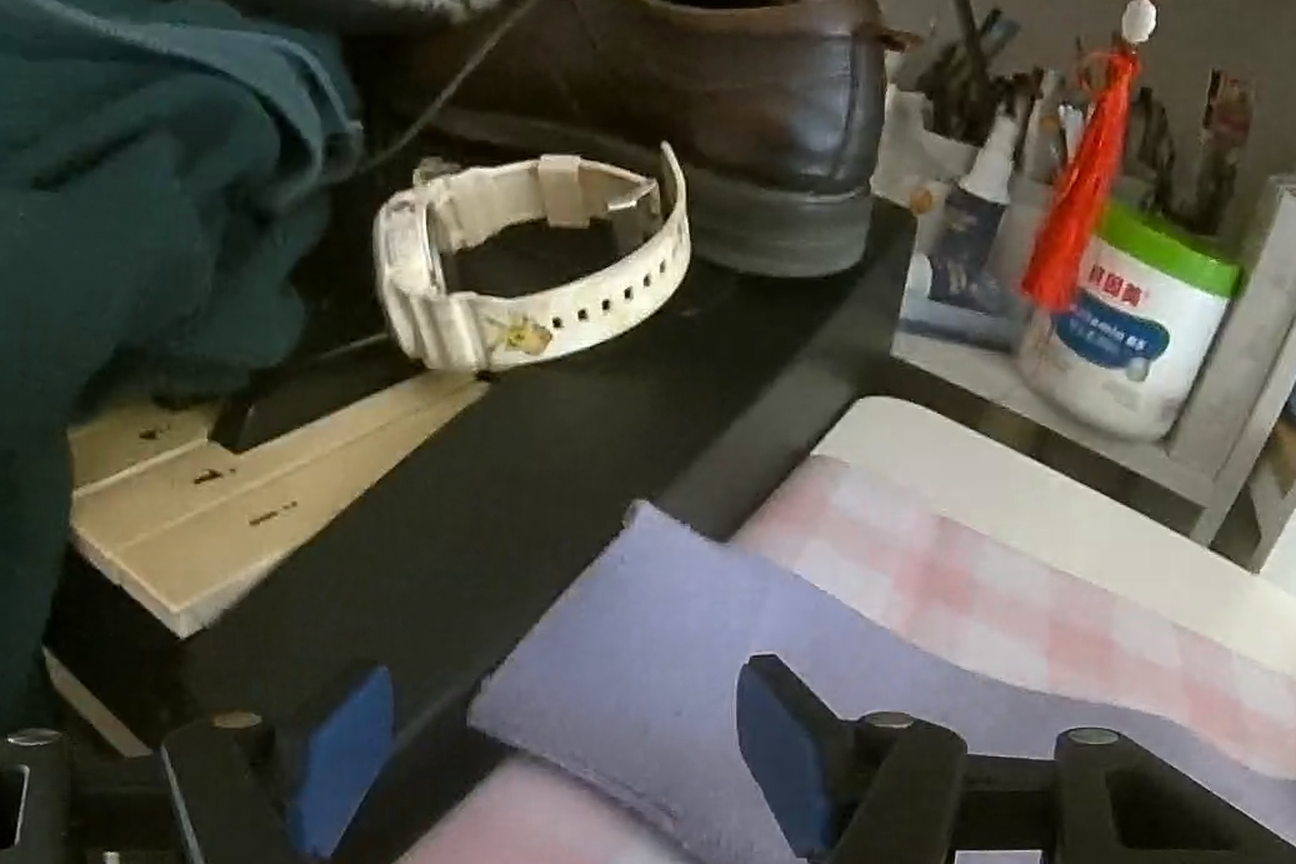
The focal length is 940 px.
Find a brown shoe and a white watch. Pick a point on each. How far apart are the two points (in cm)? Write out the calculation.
Brown shoe: at (635, 36), depth ≈ 28.3 cm
White watch: at (434, 218), depth ≈ 25.8 cm
Difference in the image plane ≈ 9.1 cm
Depth difference = 28.3 - 25.8 = 2.5 cm
Distance = √(difference in the image plane² + depth difference²) = √(9.1² + 2.5²) = 9.4 cm
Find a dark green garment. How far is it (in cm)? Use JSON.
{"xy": [86, 200], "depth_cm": 17.3}
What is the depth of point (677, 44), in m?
0.274
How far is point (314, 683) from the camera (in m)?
0.171
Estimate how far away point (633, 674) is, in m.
0.185
